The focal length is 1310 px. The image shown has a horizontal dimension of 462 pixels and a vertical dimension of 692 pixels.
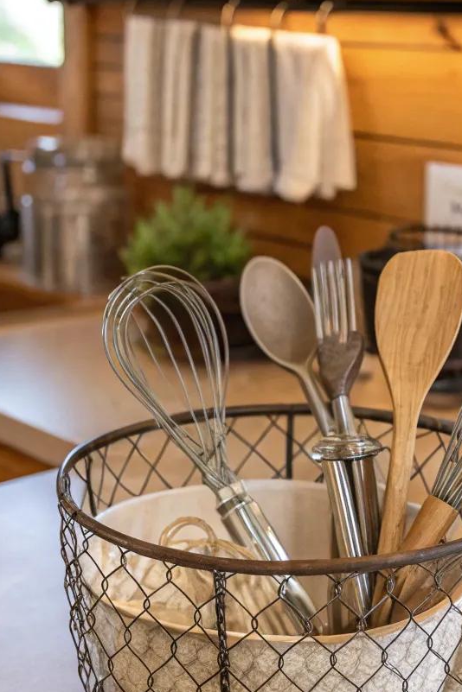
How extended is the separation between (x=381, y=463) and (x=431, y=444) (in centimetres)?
34

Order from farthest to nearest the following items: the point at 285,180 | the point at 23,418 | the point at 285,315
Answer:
the point at 285,180 > the point at 23,418 > the point at 285,315

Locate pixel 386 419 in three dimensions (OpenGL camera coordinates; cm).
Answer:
(11, -5, -92)

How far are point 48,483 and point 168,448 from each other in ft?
0.44

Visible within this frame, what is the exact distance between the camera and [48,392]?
5.11ft

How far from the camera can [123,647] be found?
727mm

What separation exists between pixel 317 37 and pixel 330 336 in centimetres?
97

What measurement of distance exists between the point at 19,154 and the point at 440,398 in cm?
123

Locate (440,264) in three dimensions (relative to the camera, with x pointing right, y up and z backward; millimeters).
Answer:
(123, 48, -763)

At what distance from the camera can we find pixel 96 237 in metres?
2.07

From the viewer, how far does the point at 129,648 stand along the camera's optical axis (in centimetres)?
73

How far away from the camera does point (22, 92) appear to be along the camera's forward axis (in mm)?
2612

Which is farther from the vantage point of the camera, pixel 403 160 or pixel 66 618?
pixel 403 160

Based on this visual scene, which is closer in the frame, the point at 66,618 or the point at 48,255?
the point at 66,618

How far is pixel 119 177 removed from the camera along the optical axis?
2.11 meters

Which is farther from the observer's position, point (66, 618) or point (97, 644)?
point (66, 618)

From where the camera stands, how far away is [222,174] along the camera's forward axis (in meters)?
1.86

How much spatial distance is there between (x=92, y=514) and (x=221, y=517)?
0.18 meters

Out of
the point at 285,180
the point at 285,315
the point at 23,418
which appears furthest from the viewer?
the point at 285,180

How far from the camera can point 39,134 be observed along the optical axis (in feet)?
8.33

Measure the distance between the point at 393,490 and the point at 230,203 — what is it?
126 cm

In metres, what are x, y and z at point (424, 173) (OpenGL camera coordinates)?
(0.25, 0.22, -1.68)

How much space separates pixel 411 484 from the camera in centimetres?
118
